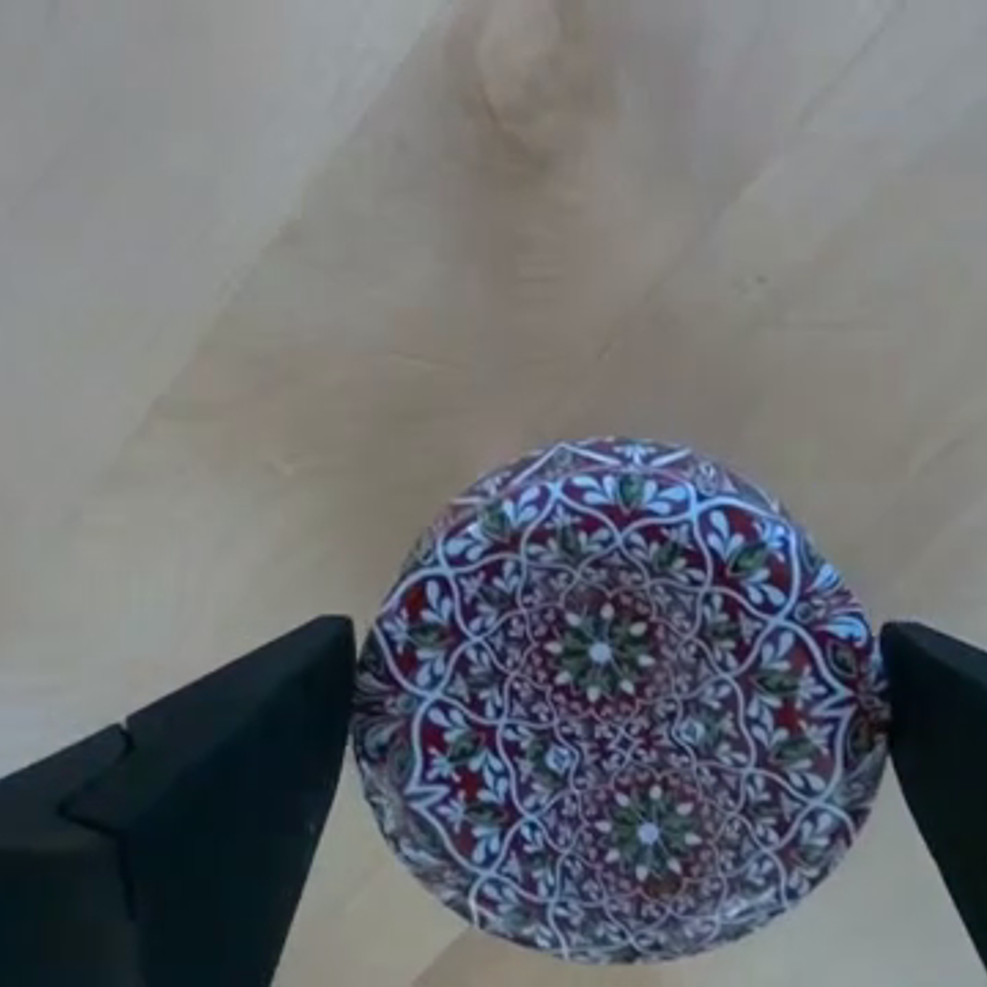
**Question:** Grasp planning: width of the red-patterned disc located at (x=620, y=697) in millimeters?
**Answer:** To grasp the red-patterned disc located at (x=620, y=697), the gripper must open about 59 millimeters.

**Question:** Give me the range from the camera to the red-patterned disc located at (x=620, y=697). In millimeters, please.
**Answer:** From the viewpoint of this photo, the red-patterned disc located at (x=620, y=697) is 99 millimeters away.

